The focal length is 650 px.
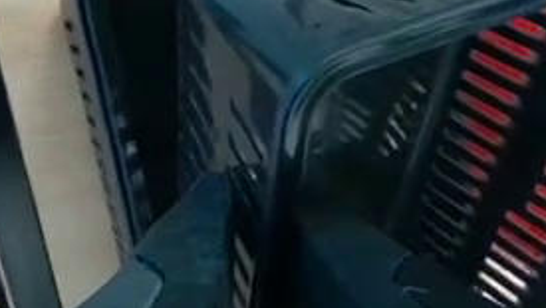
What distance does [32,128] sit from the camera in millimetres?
187

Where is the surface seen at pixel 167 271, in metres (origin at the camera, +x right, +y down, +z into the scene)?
(-0.012, 0.013, 0.070)

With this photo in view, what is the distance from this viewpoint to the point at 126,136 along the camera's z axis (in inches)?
6.12

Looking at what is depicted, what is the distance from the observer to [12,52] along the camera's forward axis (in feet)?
0.59

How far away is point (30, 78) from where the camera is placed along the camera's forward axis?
0.18 metres

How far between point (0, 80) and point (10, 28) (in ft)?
0.11

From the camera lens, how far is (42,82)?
186 millimetres

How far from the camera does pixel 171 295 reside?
2.58 inches

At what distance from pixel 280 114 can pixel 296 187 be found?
12 millimetres

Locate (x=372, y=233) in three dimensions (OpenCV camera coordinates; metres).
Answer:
(0.012, 0.010, 0.084)

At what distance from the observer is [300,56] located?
0.08 meters

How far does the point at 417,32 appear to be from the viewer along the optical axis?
0.292 feet

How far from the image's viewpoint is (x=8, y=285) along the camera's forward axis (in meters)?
0.16

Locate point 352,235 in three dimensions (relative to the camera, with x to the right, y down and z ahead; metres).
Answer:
(0.010, 0.010, 0.083)

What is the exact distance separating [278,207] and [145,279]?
28 millimetres
